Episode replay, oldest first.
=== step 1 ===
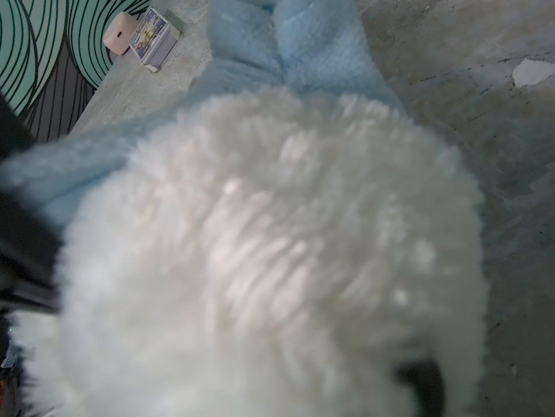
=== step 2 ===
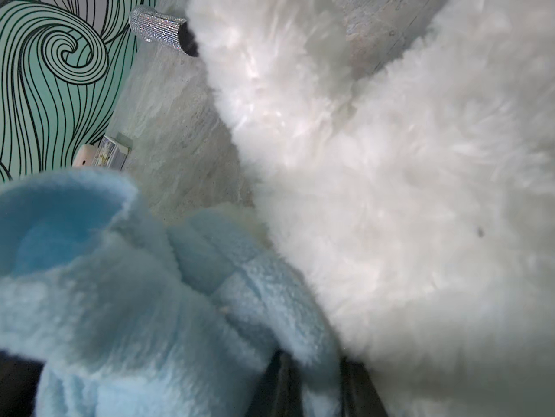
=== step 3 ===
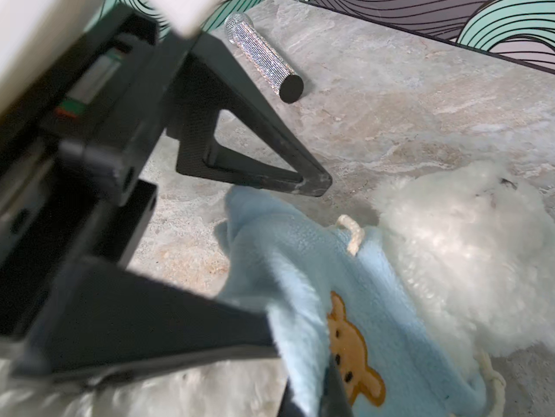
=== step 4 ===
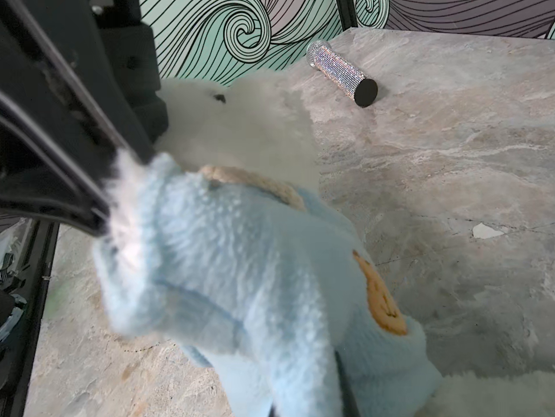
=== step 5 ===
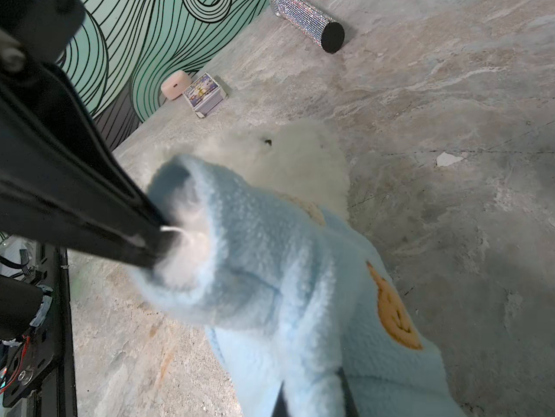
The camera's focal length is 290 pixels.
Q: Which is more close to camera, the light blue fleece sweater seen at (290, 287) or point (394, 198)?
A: the light blue fleece sweater seen at (290, 287)
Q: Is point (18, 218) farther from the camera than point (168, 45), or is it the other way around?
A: point (168, 45)
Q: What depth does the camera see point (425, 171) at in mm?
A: approximately 243 millimeters
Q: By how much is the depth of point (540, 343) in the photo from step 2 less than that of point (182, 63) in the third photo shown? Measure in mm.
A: 45 millimeters
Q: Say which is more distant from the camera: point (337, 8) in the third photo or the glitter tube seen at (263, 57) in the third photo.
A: point (337, 8) in the third photo
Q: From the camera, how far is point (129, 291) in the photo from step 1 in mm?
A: approximately 53 millimeters
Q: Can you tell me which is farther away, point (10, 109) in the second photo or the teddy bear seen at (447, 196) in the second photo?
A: point (10, 109) in the second photo
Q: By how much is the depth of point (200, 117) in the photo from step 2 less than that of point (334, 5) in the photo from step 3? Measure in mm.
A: 219 millimeters
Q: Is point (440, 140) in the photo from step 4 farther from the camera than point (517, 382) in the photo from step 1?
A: yes
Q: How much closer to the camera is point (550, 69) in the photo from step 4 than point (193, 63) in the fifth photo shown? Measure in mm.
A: 357 millimeters
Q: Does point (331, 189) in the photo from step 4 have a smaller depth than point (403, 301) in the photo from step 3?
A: no
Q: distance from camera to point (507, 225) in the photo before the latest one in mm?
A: approximately 211 millimeters
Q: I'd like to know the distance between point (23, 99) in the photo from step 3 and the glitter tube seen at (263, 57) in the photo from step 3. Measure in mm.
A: approximately 386 millimeters
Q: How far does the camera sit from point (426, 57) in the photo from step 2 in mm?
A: approximately 77 millimeters
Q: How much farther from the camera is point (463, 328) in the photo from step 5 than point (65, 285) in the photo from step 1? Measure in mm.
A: 116 millimeters
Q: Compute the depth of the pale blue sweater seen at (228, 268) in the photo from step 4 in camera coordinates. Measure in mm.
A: approximately 63 millimeters
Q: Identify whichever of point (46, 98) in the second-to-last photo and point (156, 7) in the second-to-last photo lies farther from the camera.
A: point (156, 7) in the second-to-last photo
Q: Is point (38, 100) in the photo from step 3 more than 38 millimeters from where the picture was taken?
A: yes
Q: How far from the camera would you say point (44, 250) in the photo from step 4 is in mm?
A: approximately 498 millimeters
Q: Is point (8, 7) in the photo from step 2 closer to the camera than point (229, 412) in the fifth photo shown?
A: no
